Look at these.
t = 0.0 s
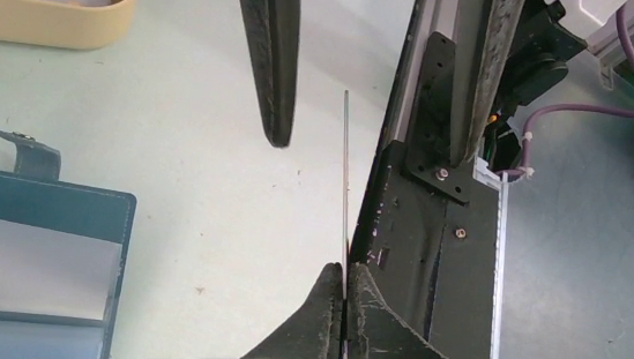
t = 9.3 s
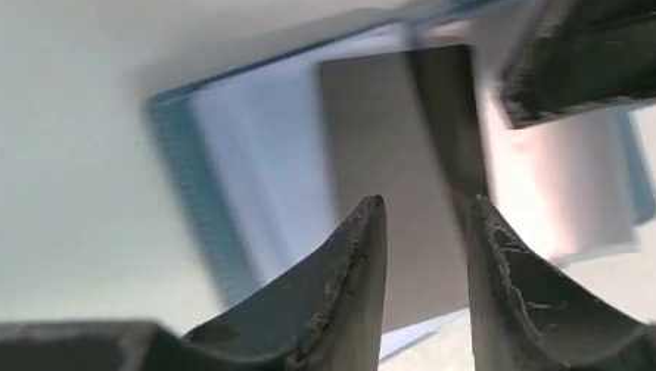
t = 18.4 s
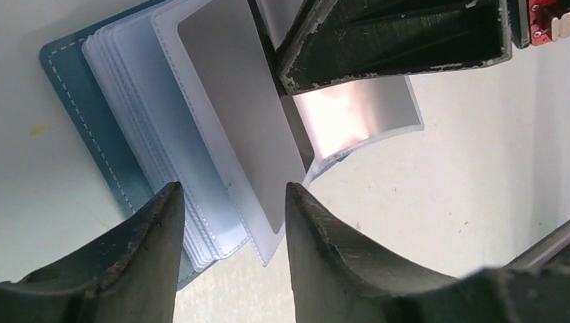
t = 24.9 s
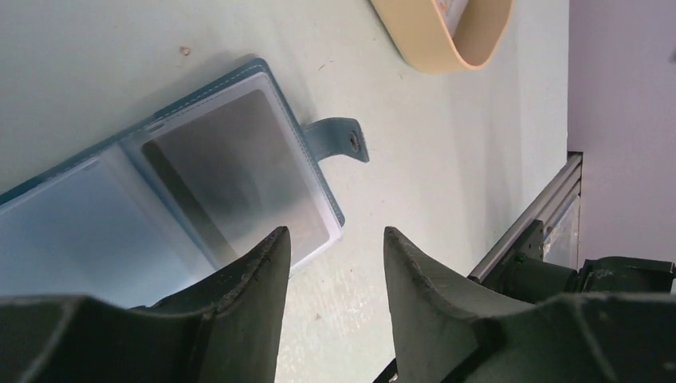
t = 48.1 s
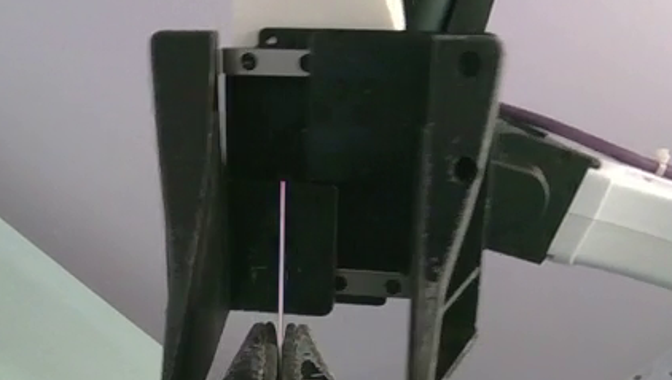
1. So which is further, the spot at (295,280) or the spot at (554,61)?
That would be the spot at (554,61).
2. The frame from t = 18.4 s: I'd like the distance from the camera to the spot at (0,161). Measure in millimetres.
Around 124 millimetres.
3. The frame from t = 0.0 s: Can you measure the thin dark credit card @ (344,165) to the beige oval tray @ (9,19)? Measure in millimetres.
Best guess: 234 millimetres.
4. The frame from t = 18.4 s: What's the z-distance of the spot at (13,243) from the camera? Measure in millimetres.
The spot at (13,243) sits about 129 millimetres away.
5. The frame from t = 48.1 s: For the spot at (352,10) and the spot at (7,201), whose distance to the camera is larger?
I think the spot at (7,201).
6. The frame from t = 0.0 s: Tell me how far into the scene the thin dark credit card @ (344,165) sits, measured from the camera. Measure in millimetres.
396 millimetres from the camera.
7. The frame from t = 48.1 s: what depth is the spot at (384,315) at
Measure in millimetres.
733 millimetres, roughly.
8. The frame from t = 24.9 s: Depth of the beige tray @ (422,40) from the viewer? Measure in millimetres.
205 millimetres from the camera.
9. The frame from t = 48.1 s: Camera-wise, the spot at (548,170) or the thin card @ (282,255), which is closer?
It's the thin card @ (282,255).
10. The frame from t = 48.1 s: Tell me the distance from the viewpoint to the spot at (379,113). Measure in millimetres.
Its depth is about 224 millimetres.
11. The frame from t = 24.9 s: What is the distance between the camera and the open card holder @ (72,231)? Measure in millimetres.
120 millimetres or so.
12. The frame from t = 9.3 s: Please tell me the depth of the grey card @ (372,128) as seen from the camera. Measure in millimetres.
Maybe 192 millimetres.
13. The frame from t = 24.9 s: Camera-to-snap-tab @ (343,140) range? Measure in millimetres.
Maybe 174 millimetres.
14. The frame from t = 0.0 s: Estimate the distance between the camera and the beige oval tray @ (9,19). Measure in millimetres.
Its depth is about 302 millimetres.
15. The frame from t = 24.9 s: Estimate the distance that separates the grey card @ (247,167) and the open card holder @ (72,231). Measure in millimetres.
Roughly 68 millimetres.
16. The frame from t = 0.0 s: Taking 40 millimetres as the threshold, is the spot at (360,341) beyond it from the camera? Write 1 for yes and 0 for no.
1
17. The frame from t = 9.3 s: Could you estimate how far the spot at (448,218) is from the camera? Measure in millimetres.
It's 200 millimetres away.
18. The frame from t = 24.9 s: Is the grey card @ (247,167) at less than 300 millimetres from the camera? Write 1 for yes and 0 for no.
1
